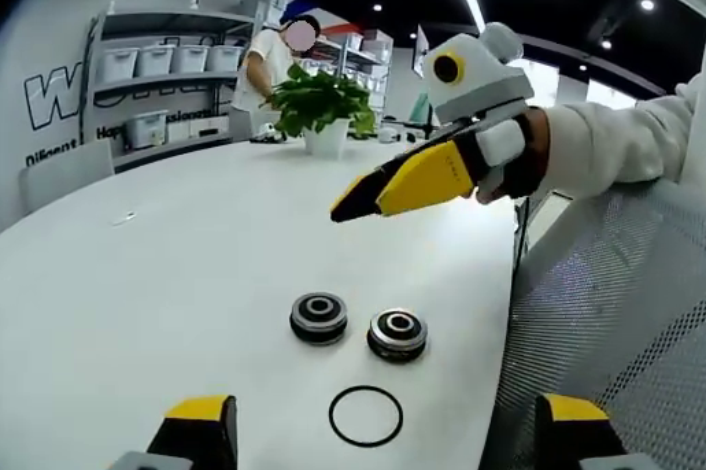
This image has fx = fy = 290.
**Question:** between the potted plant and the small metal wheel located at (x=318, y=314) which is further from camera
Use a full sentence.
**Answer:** For the potted plant versus the small metal wheel located at (x=318, y=314), the deeper object is the potted plant.

